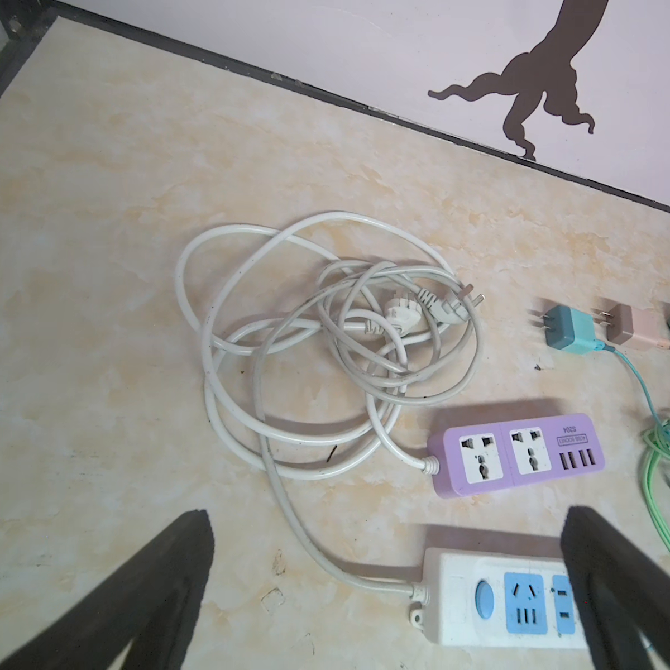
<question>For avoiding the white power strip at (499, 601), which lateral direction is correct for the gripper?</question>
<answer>Left.</answer>
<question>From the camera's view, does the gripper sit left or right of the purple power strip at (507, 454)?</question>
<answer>Left.</answer>
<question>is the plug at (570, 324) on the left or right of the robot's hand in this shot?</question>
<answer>Right.</answer>
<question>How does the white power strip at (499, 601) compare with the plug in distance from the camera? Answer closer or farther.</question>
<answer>Closer.</answer>
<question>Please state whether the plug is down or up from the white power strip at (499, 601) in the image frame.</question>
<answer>Up.</answer>
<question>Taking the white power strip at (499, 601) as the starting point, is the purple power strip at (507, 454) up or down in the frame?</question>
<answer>Up.</answer>
